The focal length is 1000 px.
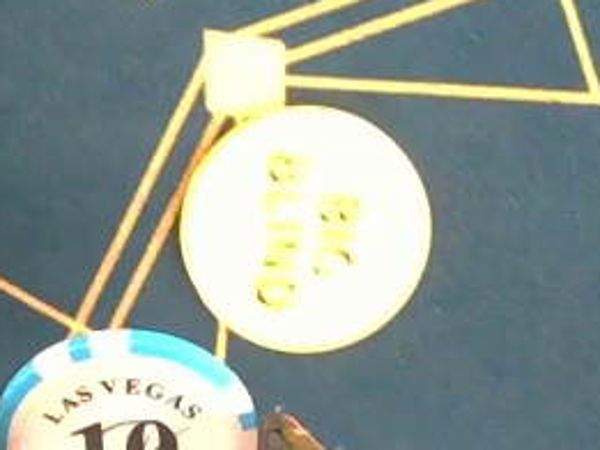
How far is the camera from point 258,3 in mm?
202

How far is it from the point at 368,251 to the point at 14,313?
0.076 metres

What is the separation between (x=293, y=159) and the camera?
0.205m

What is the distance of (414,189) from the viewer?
210 millimetres

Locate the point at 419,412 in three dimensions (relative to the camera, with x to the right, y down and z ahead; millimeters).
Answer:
(26, 42, 224)

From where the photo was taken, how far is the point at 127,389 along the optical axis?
0.138 metres

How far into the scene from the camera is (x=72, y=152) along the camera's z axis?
0.666 ft

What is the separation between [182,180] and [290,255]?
27mm

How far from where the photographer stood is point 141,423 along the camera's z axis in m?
0.140

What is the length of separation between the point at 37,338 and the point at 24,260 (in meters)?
0.018

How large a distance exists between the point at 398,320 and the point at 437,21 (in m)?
0.062

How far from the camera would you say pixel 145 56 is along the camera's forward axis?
0.659 feet

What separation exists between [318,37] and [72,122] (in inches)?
2.05

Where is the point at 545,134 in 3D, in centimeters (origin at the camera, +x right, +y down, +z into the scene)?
(4.9, -1.8, 21.4)

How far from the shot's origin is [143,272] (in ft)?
0.688

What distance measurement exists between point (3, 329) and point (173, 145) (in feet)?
0.178

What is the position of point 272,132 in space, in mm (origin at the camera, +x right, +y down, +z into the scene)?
(-6, -18, 204)

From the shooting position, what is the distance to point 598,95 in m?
0.214
